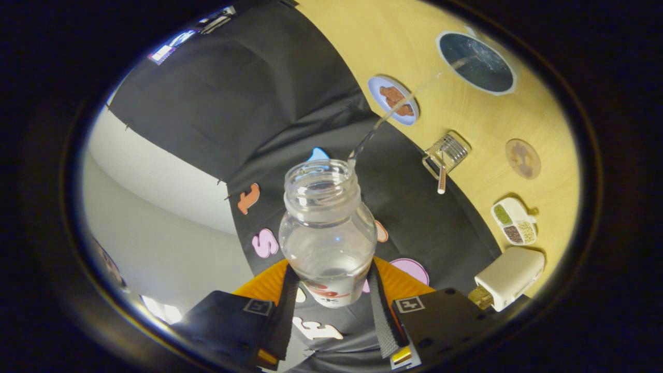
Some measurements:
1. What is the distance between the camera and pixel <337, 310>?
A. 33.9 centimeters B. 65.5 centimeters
B. 65.5 centimeters
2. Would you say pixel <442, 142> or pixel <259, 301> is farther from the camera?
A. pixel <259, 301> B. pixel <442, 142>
B. pixel <442, 142>
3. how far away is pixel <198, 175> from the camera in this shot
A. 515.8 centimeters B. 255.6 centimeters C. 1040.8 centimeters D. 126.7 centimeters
D. 126.7 centimeters
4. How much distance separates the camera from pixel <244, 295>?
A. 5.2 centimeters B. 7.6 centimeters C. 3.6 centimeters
B. 7.6 centimeters
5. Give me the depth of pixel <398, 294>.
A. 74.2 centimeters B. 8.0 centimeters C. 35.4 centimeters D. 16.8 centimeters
B. 8.0 centimeters
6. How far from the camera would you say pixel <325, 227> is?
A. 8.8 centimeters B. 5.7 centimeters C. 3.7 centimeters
A. 8.8 centimeters
